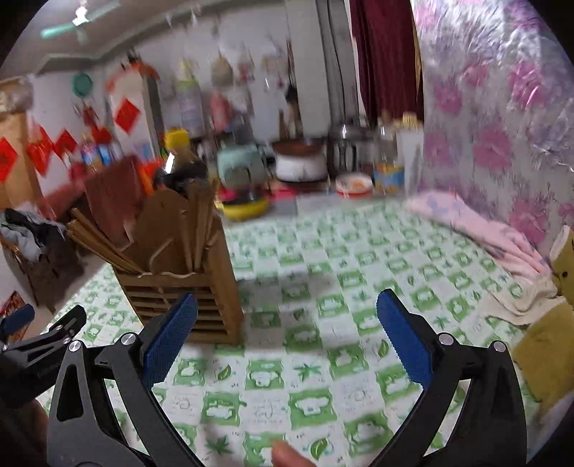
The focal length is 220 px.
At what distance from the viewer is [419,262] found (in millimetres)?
351

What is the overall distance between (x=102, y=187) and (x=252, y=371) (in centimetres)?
184.2

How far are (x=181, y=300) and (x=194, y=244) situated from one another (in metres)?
0.105

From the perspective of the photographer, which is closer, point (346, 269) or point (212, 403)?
point (212, 403)

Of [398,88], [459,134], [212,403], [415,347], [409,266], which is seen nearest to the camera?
[415,347]

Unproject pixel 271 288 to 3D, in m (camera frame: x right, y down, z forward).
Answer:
(-0.026, 0.097, 0.356)

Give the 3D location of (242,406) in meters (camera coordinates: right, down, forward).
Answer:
(-0.047, 0.183, 0.172)

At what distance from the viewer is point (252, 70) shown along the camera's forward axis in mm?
1909

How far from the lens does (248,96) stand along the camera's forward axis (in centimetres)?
205.0

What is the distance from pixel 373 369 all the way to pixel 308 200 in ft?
2.015

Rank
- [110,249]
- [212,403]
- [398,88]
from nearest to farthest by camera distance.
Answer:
[212,403] < [110,249] < [398,88]

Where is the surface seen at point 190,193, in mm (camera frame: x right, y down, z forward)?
(-77, -29, 162)

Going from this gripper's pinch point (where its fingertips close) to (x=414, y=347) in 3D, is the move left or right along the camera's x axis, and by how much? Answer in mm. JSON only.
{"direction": "right", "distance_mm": 47}

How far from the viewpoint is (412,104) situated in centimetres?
52.2

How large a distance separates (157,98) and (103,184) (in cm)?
135.1

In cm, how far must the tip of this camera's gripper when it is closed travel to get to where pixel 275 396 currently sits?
14.7

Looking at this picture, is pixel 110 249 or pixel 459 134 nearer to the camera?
pixel 110 249

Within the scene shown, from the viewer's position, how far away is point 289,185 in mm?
918

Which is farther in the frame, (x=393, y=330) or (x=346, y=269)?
(x=346, y=269)

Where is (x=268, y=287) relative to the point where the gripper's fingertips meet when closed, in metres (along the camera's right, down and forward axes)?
(-0.032, 0.059, 0.230)

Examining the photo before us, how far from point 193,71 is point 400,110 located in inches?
90.90

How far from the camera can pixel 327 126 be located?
2090mm

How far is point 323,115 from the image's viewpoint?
203.1cm

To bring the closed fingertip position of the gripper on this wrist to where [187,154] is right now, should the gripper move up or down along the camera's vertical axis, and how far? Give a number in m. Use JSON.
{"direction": "up", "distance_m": 0.137}

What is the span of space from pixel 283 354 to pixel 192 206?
195 millimetres

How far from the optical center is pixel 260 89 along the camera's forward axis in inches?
79.99

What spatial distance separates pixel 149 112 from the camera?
1814mm
